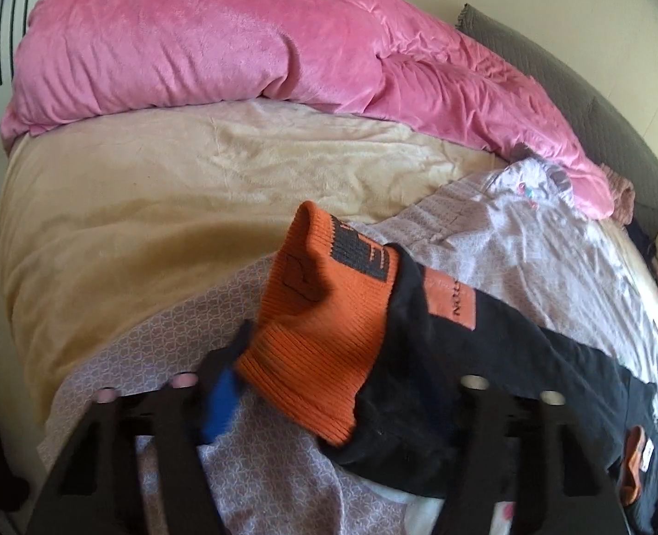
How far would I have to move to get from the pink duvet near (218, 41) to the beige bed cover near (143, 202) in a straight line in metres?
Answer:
~0.159 m
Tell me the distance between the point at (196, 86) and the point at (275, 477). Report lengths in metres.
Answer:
~0.299 m
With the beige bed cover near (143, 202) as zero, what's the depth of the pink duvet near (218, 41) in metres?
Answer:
~0.028 m
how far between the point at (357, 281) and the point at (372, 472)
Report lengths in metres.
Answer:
~0.078 m
